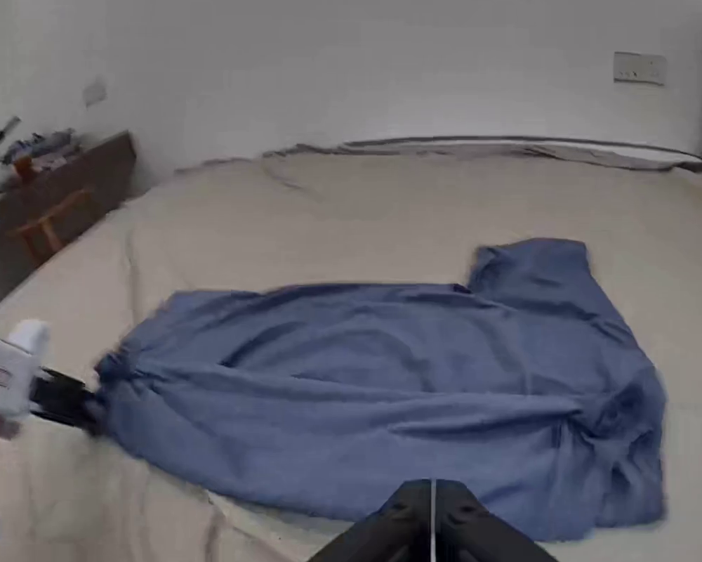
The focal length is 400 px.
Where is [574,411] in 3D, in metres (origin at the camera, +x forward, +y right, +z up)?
(0.298, 0.193, -0.113)

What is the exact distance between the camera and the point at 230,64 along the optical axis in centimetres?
133.1

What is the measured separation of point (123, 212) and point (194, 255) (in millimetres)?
718

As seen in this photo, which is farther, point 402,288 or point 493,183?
point 493,183

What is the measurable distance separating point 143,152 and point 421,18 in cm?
132.3

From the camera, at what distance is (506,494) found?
0.264m

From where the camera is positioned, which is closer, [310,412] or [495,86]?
[310,412]

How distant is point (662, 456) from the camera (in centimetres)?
24.5

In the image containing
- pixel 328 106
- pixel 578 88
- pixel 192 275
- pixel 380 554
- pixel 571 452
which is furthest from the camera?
pixel 328 106

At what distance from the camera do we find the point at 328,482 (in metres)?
0.310

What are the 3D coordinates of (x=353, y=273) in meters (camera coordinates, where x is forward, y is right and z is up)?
(0.599, 0.003, 0.011)

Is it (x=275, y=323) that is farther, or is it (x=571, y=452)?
(x=275, y=323)

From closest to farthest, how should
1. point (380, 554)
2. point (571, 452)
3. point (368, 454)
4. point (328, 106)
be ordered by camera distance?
point (380, 554) < point (571, 452) < point (368, 454) < point (328, 106)

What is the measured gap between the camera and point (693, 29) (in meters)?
0.741

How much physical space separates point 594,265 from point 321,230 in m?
0.479

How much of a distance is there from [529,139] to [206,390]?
118.0cm

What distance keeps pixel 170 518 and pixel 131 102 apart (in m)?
1.795

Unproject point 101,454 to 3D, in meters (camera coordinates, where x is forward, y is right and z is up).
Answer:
(0.381, -0.298, -0.185)

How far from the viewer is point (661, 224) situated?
569 mm

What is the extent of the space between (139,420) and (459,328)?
0.385 meters

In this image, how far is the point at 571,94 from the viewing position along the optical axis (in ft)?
3.363

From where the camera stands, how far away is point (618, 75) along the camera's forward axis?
932mm

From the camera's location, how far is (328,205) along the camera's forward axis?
85.9 centimetres
